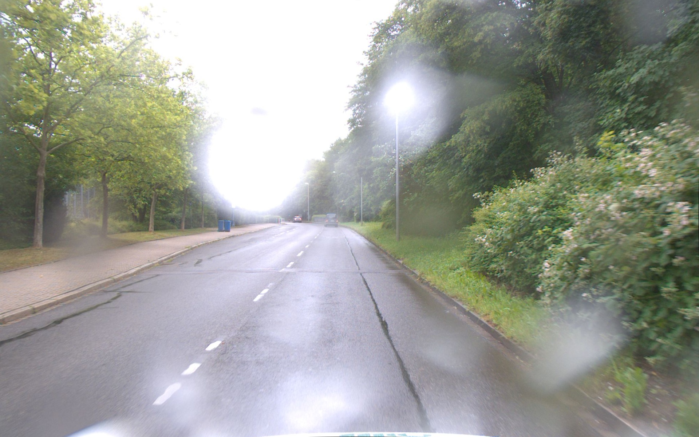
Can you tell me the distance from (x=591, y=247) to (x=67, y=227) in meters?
29.5

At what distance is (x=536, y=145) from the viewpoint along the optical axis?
61.6 ft

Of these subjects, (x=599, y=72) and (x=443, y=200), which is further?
(x=443, y=200)

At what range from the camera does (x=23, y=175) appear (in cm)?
2216

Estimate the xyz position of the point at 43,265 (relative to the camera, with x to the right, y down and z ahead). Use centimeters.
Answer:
(-918, 141, 1732)

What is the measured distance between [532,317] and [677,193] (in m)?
2.76

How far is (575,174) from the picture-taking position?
902 centimetres

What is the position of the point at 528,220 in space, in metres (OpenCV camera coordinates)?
(2.76, 0.08, 9.34)

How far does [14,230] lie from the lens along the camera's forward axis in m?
23.7

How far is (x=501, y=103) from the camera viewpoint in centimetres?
1762

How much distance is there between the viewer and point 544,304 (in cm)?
782

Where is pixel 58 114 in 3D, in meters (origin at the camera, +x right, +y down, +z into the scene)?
(-11.40, -3.67, 22.56)

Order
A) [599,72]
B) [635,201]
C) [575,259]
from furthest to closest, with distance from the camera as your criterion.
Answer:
[599,72] > [575,259] > [635,201]

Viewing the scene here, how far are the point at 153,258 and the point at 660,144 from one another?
19.4 m

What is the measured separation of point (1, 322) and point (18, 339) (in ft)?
4.61

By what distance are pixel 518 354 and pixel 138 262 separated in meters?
15.8

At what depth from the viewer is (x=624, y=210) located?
5.94m

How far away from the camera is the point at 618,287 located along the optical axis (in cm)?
550

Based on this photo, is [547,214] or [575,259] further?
[547,214]

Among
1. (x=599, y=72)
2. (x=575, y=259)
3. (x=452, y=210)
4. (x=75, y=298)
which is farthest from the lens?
(x=452, y=210)

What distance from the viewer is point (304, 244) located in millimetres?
30277

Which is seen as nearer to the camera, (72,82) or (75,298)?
(75,298)

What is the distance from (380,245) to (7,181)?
15.9 meters
